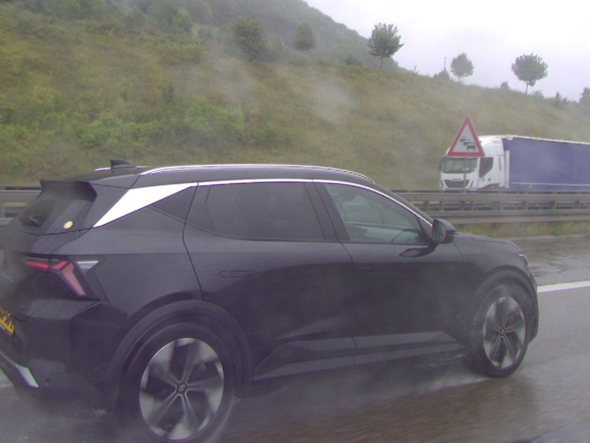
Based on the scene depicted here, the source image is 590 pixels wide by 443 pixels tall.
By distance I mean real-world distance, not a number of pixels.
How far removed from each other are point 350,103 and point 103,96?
27.7 meters

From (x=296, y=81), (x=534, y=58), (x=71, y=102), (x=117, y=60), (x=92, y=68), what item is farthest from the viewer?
(x=296, y=81)

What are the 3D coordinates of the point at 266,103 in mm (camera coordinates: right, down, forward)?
(-2656, -10113, 54373)

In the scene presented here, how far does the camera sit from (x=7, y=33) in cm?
4775

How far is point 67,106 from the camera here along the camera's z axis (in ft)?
129

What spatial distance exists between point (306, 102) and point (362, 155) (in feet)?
39.6

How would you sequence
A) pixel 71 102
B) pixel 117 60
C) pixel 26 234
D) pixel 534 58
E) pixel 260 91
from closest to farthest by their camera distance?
pixel 26 234 < pixel 534 58 < pixel 71 102 < pixel 117 60 < pixel 260 91

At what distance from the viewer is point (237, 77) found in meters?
58.1

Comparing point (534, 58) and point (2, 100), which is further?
point (2, 100)

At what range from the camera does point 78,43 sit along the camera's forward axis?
51.7 m

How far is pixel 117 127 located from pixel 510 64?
26998 mm

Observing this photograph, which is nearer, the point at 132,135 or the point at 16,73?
the point at 132,135

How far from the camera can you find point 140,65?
51802mm

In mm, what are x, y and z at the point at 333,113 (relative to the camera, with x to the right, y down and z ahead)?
(3405, -9665, 57284)

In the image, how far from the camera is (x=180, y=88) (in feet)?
154

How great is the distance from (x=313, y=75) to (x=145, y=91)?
1020 inches

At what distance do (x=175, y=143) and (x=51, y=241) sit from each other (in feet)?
121

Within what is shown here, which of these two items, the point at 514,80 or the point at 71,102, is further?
the point at 71,102

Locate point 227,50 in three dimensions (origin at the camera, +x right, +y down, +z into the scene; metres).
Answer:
(-7.36, -17.90, 65.33)

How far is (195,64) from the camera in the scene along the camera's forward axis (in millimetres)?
57422

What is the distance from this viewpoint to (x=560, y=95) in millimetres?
15553

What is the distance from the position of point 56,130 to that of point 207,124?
10.2 m

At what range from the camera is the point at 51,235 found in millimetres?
3003
